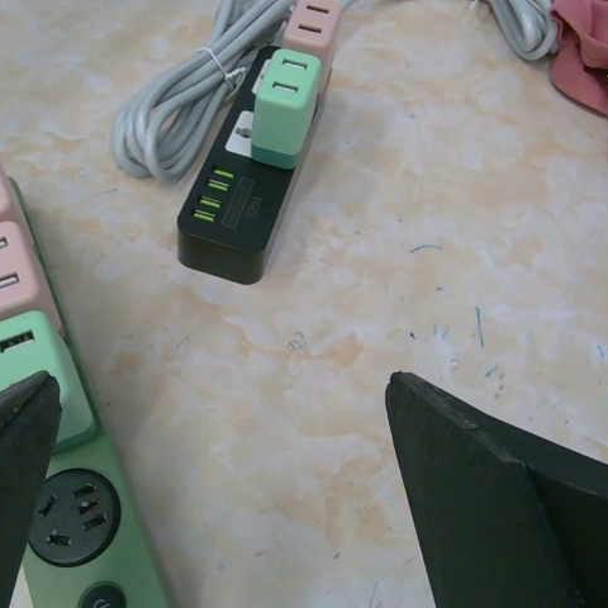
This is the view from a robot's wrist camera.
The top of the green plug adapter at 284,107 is 7.7 cm above the table.
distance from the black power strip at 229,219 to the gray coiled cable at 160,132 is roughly 6.7 cm
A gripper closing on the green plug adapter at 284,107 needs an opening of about 2.9 cm.
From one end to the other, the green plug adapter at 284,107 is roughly 5.7 cm.
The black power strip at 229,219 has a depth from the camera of 28.3 cm.
